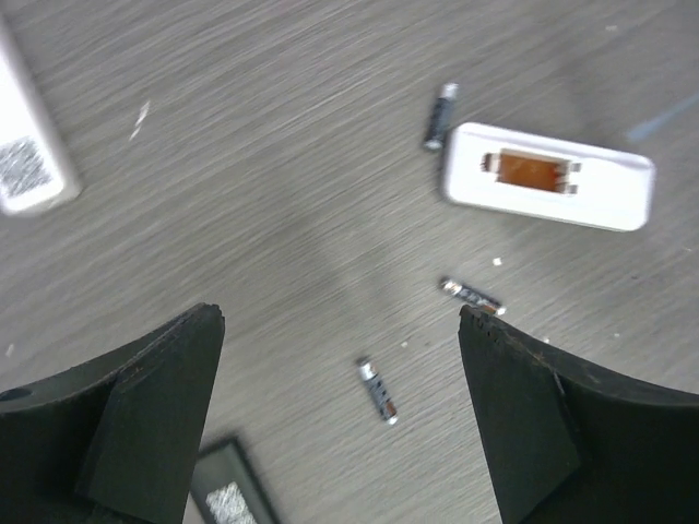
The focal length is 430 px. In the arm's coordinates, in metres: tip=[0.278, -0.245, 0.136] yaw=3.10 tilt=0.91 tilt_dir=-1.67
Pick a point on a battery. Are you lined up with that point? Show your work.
Battery: at (369, 376)
Spot straight below the gripper: (329, 299)
Gap right in the image ≈ 0.025 m
Gap up in the image ≈ -0.047 m
Image right, in the arm's axes = (cos(yaw), sin(yaw)) = (cos(3.10), sin(3.10)) = (-0.999, 0.042)
Image up, in the arm's axes = (-sin(yaw), cos(yaw)) = (-0.042, -0.999)
Move = gap right * image right + gap up * image up = 0.025 * (-0.999, 0.042) + (-0.047) * (-0.042, -0.999) = (-0.023, 0.048) m
Goal = tip + move = (0.278, -0.245) + (-0.023, 0.048) = (0.255, -0.197) m
Distance to move = sqrt((-0.023)^2 + 0.048^2) = 0.053 m
Lined up (within 0.02 m)? 0.053 >= 0.02, so no
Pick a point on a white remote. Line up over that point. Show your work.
White remote: at (37, 171)
Spot straight below the gripper: (329, 299)
Gap right in the image ≈ -0.162 m
Gap up in the image ≈ 0.072 m
Image right, in the arm's axes = (cos(yaw), sin(yaw)) = (cos(3.10), sin(3.10)) = (-0.999, 0.042)
Image up, in the arm's axes = (-sin(yaw), cos(yaw)) = (-0.042, -0.999)
Move = gap right * image right + gap up * image up = -0.162 * (-0.999, 0.042) + 0.072 * (-0.042, -0.999) = (0.159, -0.079) m
Goal = tip + move = (0.278, -0.245) + (0.159, -0.079) = (0.437, -0.324) m
Distance to move = sqrt(0.159^2 + (-0.079)^2) = 0.178 m
Lined up before moving (within 0.02 m)? 0.178 >= 0.02, so no
